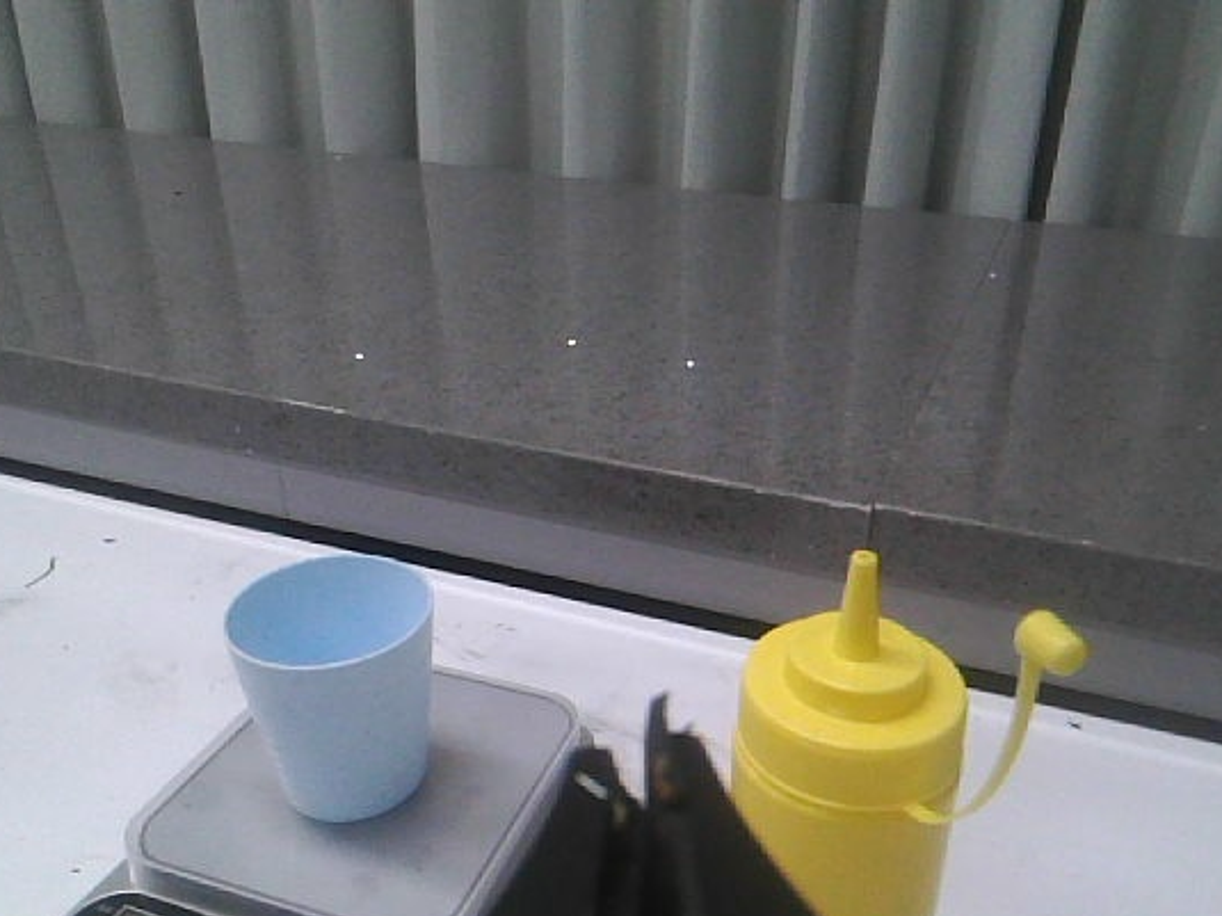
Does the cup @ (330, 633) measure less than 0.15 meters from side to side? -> yes
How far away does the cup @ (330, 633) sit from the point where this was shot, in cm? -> 43 centimeters
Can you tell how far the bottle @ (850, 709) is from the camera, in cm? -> 29 centimeters
